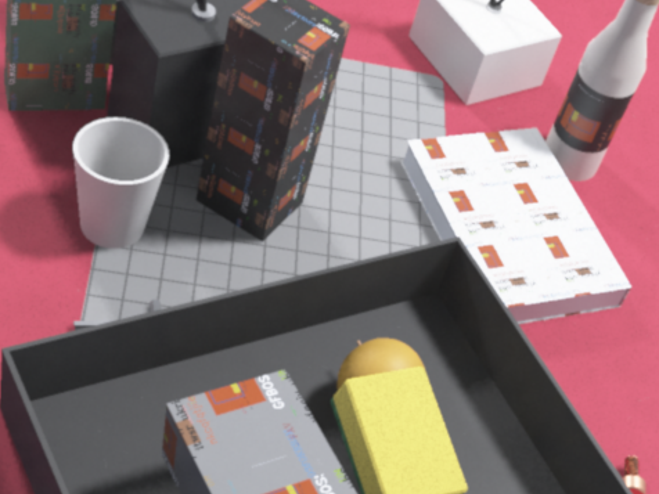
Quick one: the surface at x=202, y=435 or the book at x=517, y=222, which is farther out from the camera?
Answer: The book at x=517, y=222
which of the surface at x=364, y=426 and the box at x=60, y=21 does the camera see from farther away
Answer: The box at x=60, y=21
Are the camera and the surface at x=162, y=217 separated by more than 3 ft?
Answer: Yes
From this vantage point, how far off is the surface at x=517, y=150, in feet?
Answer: 4.4 ft
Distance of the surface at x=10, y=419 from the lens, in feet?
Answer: 3.4 ft
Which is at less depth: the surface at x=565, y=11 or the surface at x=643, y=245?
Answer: The surface at x=643, y=245
